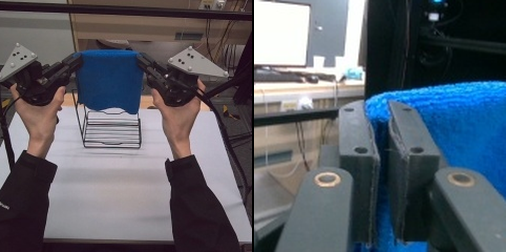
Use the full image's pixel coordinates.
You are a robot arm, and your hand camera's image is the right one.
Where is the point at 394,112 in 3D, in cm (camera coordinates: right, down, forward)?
(0.4, -0.4, 9.8)

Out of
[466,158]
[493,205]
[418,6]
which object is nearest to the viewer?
[493,205]

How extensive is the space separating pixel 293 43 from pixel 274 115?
80.2cm

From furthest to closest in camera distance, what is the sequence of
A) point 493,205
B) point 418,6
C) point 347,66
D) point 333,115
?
point 347,66 → point 418,6 → point 333,115 → point 493,205

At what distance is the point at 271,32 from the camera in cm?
168.7

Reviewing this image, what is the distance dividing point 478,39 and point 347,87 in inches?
27.68

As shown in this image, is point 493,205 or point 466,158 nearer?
point 493,205

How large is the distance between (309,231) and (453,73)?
1498 millimetres

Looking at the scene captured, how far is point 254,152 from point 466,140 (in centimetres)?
147.7

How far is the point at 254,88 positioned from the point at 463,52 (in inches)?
37.07

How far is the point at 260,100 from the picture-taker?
4.546 ft

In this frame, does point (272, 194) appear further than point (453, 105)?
Yes

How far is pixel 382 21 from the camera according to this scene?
1415 mm

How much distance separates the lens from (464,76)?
1.45 m

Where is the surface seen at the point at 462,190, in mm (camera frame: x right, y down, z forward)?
(17, 13, 71)

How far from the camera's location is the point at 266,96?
140.3cm

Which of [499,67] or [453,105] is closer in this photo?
[453,105]

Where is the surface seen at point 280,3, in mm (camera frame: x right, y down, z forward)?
(-539, -661, 1669)

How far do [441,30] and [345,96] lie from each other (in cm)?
59.3

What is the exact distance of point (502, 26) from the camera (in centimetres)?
128.7

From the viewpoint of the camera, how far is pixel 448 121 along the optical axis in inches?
5.45

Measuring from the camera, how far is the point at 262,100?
1.39m

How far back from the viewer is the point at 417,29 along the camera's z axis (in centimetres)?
146.5
